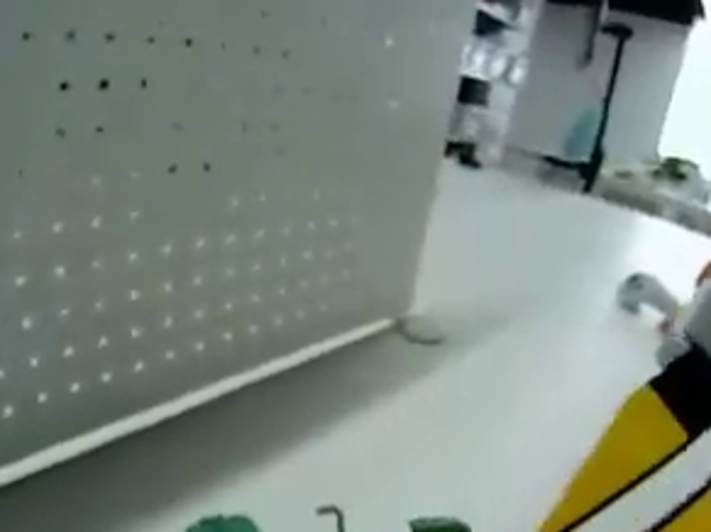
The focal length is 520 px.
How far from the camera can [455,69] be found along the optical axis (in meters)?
0.480

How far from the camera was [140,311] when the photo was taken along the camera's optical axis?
32.0cm

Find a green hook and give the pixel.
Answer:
[433,528]

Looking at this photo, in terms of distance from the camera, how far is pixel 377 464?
1.116 ft

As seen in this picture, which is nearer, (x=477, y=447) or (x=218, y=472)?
(x=218, y=472)

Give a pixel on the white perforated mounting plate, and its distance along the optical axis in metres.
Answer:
(37, 176), 0.241 metres

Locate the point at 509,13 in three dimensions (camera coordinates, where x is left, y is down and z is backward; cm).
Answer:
(-131.6, -238.4, -427.8)

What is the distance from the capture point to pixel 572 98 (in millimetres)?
4738

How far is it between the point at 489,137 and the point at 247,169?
4515 millimetres

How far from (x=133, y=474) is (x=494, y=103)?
4.653 m

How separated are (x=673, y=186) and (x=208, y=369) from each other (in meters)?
3.623

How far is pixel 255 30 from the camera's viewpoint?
0.309 metres

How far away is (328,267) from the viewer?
1.469 feet

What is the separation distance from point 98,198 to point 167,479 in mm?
176

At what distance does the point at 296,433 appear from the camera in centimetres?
36.3

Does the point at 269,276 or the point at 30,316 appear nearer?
the point at 30,316

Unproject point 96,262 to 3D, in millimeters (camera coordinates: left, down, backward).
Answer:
(157, -5, -286)

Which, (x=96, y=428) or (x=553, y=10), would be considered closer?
(x=96, y=428)

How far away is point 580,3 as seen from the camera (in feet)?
15.101
